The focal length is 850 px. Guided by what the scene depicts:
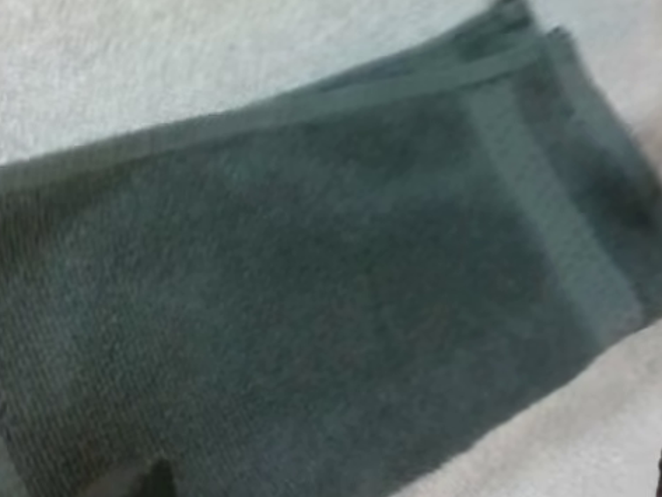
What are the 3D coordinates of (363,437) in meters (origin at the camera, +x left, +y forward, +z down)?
(-0.011, 0.292, 0.065)

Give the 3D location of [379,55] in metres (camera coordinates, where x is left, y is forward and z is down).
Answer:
(-0.019, 0.334, -0.075)

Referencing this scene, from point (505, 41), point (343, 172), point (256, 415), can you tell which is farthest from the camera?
point (505, 41)

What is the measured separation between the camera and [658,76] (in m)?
0.403

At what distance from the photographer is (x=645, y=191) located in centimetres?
37.7

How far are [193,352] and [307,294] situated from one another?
0.045 metres

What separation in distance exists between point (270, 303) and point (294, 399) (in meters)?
0.034

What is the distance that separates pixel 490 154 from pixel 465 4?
6.4 cm

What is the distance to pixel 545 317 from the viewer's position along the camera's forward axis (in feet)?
1.114

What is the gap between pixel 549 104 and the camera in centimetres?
36.8

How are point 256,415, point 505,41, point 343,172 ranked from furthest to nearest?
point 505,41 → point 343,172 → point 256,415

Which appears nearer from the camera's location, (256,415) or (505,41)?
(256,415)

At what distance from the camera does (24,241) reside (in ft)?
0.858

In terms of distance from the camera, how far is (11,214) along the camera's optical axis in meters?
0.262

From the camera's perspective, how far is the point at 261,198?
29.7 cm

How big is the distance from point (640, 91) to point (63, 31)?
0.255m

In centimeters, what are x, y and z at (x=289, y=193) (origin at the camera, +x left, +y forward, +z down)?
(1.5, 30.3, -1.9)

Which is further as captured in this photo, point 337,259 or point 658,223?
point 658,223

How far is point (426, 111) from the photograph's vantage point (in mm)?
338

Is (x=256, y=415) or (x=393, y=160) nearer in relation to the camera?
(x=256, y=415)

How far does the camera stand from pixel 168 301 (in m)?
0.276

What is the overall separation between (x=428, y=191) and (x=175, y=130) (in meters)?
0.099

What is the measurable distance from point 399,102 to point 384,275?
70 mm
